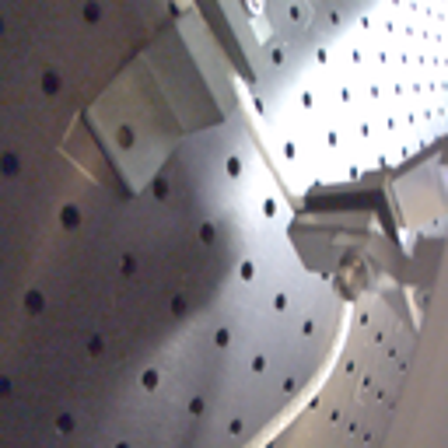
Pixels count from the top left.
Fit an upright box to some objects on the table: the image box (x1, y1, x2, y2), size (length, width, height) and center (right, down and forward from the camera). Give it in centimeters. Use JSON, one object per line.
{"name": "metal bracket", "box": [84, 10, 238, 196], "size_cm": [3.8, 3.0, 2.9], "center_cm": [-2.2, -2.9, 12.0]}

